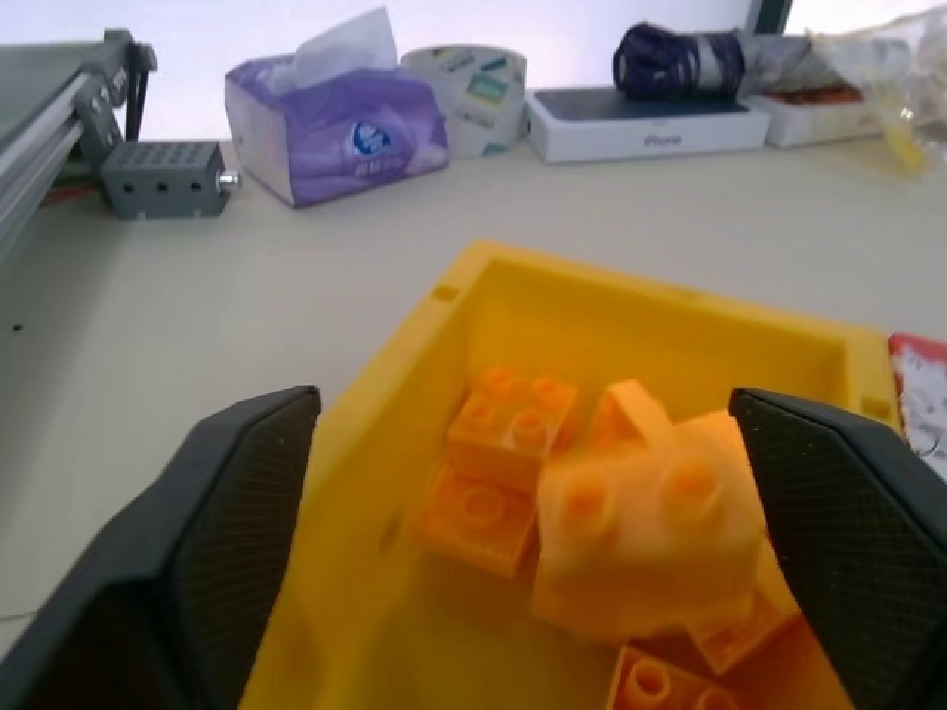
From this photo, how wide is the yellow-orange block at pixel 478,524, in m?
0.032m

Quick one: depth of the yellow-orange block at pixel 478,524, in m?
0.172m

